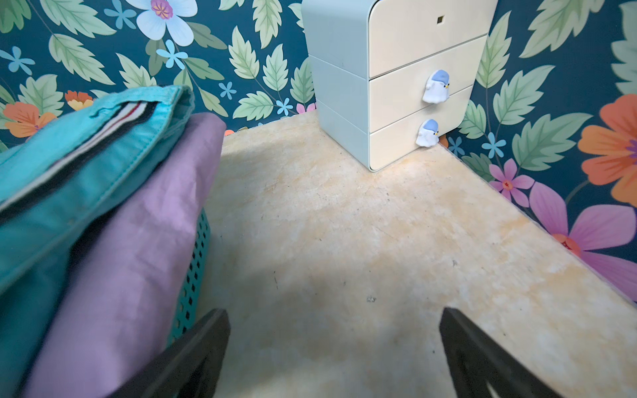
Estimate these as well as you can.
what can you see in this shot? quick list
drawer unit, folded fabrics, teal basket, floral wallpaper, gripper fingers
Estimate how far from the lens the pale grey-blue drawer box at (396, 86) is. (Unit: millimeters) Leave out the unit.
225
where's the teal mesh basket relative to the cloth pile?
under the fabrics
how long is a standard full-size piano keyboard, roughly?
A full 88-key keyboard is about 1.2 m long.
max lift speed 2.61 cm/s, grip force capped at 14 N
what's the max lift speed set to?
2.61 cm/s
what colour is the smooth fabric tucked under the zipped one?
It's light purple.
